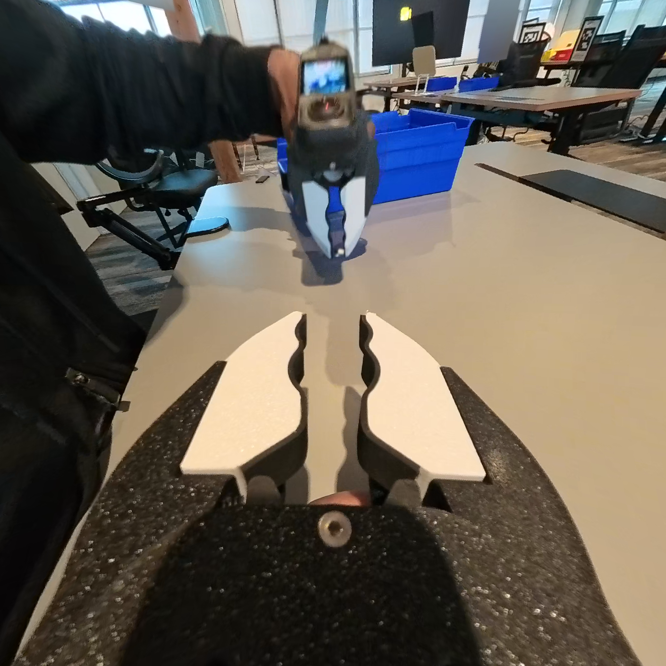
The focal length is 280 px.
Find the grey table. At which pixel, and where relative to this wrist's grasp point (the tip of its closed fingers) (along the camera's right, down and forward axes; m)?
[504,324], offset (0.153, 0.003, 0.105)

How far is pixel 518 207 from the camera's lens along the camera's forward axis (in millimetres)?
424

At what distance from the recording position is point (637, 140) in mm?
3378

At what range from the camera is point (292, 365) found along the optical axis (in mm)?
96

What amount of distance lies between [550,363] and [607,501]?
9.6 centimetres

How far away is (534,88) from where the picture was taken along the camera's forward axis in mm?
2377

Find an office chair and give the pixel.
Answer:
(170, 184)

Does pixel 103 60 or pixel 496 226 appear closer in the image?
pixel 103 60

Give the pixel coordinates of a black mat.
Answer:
(595, 198)

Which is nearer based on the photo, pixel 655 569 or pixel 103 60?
pixel 655 569

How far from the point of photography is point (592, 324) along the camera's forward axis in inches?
9.39

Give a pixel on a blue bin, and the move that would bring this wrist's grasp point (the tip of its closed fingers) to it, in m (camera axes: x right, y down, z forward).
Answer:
[421, 151], offset (0.139, -0.271, 0.292)

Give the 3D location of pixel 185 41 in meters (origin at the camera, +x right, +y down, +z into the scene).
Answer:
(-0.155, -0.307, 0.294)

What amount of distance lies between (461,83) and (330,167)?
3.57 m

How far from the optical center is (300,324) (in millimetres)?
117

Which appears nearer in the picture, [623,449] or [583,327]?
[623,449]

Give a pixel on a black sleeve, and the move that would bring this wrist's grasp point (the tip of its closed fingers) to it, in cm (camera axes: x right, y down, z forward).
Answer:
(126,90), offset (-21.5, -24.3, 14.9)

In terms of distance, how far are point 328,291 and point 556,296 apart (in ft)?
0.74

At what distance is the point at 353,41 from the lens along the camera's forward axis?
4742 millimetres

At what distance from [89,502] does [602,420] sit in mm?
326

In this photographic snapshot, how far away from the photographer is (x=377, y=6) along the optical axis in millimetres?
4345

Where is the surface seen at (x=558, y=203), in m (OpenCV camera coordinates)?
(0.342, -0.196, 0.423)
